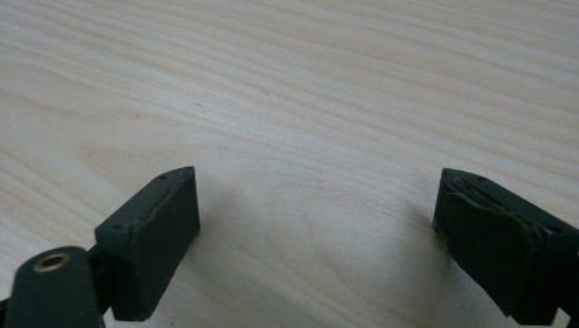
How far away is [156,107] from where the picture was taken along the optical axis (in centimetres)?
12.8

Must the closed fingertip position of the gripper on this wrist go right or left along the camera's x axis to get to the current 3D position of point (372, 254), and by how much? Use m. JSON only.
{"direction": "right", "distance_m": 0.019}

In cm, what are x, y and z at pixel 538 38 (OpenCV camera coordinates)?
(12.6, -6.3, 14.8)

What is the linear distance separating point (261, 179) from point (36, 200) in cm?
8.3

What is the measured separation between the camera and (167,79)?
0.445 ft

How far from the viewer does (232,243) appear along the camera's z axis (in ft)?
0.329

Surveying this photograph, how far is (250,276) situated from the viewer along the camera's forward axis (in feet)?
0.312

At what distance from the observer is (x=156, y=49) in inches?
5.72

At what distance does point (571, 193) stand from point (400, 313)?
8.0 centimetres

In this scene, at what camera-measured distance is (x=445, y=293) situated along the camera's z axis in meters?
0.093

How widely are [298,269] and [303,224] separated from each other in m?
0.015

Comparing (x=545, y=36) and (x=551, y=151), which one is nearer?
(x=551, y=151)

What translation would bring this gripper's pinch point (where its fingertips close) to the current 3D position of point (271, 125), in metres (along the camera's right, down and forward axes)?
(-0.016, -0.023, 0.011)

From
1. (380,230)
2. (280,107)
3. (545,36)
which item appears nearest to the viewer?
(380,230)

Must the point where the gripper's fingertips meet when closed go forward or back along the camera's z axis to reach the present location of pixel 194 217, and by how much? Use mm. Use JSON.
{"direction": "back", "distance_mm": 18}

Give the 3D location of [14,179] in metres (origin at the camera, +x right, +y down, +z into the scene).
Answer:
(-0.104, 0.006, 0.112)

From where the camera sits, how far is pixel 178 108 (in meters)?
0.128

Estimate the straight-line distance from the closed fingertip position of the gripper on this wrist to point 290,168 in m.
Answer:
0.010

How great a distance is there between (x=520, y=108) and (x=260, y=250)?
0.412ft

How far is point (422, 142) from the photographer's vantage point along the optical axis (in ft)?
0.392

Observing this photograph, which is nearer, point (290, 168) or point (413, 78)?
point (290, 168)

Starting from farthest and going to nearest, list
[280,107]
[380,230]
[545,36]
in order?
[545,36] > [280,107] > [380,230]

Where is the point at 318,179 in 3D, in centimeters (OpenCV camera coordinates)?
(1.1, 0.6, 11.2)

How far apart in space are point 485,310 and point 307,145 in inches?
3.13

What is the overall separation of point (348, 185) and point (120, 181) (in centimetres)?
8.6

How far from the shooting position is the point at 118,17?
0.157 m

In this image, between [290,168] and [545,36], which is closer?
[290,168]
